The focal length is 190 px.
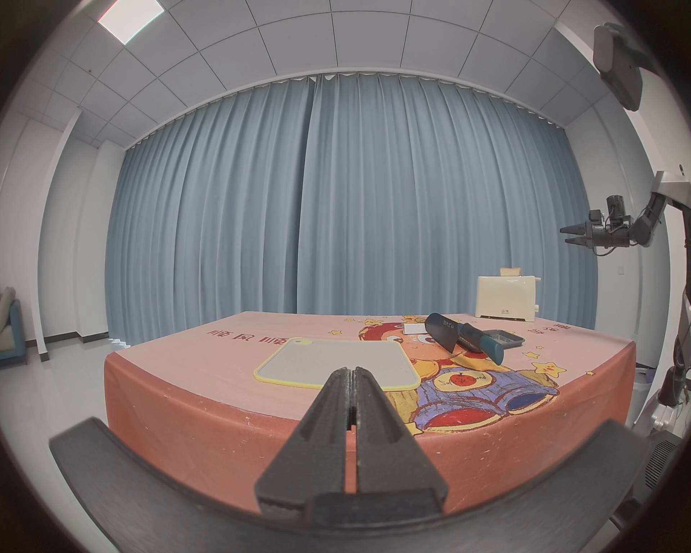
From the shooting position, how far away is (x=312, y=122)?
1.243 meters

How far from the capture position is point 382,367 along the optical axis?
0.962 ft

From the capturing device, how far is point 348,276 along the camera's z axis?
1.266m

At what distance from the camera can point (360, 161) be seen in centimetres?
121.6

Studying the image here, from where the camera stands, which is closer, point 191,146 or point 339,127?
point 339,127

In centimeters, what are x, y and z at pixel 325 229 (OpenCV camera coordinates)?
(-13.2, -31.6, 125.3)

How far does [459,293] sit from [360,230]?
0.827 m

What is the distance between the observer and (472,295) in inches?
45.81

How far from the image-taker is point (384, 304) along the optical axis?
1214 millimetres

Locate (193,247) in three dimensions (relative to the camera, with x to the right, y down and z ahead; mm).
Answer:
(-1290, -235, 1321)

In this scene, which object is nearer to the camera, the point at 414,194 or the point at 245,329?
the point at 245,329

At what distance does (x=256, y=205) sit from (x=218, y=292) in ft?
2.401

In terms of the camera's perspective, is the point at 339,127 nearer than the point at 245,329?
No

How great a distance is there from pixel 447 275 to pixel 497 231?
0.574 meters

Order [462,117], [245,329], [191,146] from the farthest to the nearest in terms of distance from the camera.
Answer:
1. [191,146]
2. [462,117]
3. [245,329]

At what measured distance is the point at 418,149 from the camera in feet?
3.987

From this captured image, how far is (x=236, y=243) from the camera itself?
4.230 ft

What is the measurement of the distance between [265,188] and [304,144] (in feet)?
1.550

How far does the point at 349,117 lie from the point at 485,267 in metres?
1.587

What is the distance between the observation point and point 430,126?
3.970ft

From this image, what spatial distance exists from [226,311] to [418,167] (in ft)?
5.944

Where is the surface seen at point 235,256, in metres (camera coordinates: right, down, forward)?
(-0.826, -0.146, 1.291)

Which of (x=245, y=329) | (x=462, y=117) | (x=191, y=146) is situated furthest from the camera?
(x=191, y=146)
